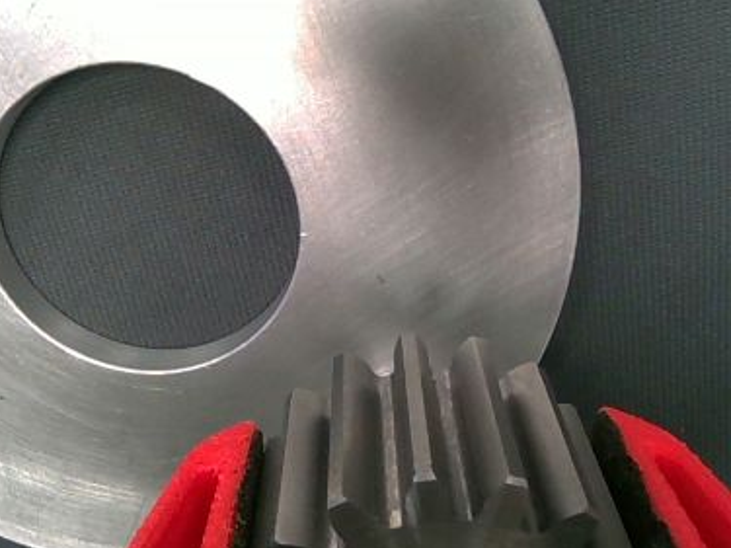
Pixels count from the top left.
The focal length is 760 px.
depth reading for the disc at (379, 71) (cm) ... 11.0
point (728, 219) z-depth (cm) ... 12.4
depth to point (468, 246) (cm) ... 12.0
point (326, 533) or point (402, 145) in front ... point (326, 533)
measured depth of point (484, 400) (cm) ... 8.2
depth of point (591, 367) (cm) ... 13.4
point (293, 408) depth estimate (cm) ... 8.9
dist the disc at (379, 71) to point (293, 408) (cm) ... 5.1
